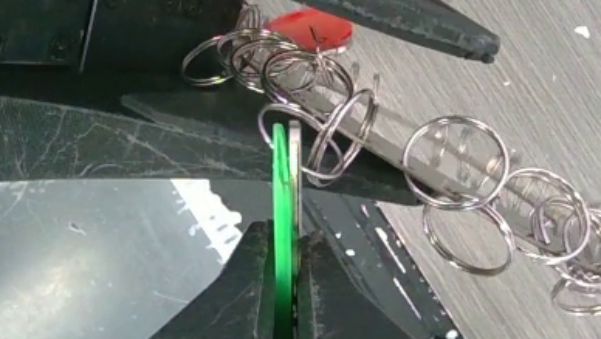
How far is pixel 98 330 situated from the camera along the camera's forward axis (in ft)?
1.88

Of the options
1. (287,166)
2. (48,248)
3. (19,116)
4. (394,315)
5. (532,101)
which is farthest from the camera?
(48,248)

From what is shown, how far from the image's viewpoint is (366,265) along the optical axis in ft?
1.74

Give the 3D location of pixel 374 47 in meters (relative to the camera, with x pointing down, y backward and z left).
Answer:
(-0.091, -0.498, -0.055)

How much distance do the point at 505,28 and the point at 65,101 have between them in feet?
1.32

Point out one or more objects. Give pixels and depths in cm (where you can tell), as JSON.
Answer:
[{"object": "green-headed key", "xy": [281, 195], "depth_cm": 11.1}, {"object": "ring chain", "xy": [584, 249]}]

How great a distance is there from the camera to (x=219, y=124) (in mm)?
151

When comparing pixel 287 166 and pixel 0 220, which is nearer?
pixel 287 166

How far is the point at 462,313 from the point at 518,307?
0.139ft

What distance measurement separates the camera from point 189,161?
152 millimetres

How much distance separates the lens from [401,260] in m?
0.52

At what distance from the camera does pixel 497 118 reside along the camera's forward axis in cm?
49.3

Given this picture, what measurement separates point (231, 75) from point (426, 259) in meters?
0.37

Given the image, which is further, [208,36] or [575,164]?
[575,164]

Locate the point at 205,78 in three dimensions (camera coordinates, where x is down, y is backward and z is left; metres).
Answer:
(-0.025, -0.182, 0.026)

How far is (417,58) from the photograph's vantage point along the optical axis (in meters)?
0.49

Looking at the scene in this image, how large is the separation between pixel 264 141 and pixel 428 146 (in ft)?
0.13

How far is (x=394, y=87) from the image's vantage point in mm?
501
